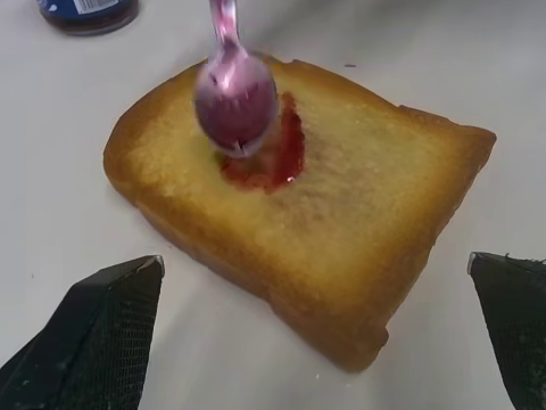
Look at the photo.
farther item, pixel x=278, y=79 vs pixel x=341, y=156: pixel x=278, y=79
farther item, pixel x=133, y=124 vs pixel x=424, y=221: pixel x=133, y=124
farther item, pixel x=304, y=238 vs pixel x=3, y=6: pixel x=3, y=6
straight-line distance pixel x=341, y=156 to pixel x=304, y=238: 1.6in
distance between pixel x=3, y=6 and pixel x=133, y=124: 7.1in
